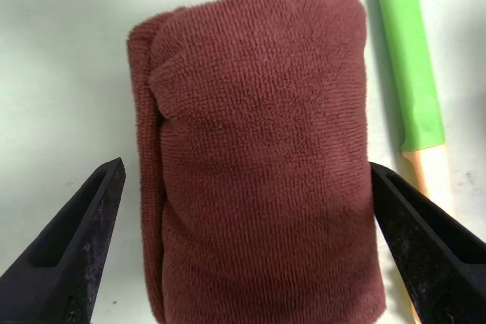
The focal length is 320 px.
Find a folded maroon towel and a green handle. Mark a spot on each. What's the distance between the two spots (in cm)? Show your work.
Folded maroon towel: at (258, 173), depth ≈ 9.0 cm
Green handle: at (413, 83), depth ≈ 13.1 cm
Gap in the image plane ≈ 8.0 cm
Depth gap = 13.1 - 9.0 = 4.1 cm
Distance = sqrt(gap in the image plane^2 + depth gap^2) = sqrt(8.0^2 + 4.1^2) = 9.0 cm
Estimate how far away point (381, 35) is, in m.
0.14
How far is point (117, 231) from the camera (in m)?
0.16
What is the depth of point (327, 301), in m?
0.10
